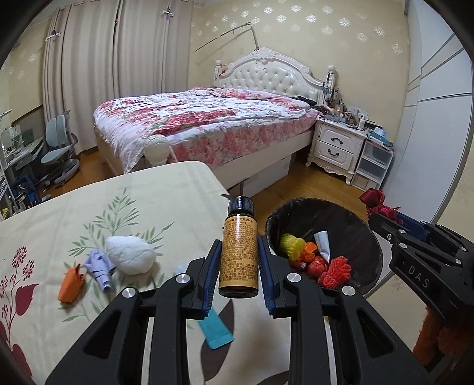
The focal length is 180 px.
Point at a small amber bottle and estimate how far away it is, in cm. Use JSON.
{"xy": [239, 252], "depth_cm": 10.3}
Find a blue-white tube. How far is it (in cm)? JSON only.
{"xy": [215, 326], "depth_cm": 13.9}
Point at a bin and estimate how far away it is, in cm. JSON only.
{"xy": [350, 219], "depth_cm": 39.6}
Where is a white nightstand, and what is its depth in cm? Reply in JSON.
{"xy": [336, 148], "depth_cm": 156.0}
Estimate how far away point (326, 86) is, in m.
1.588
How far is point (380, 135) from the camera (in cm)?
125.4
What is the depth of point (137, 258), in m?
0.164
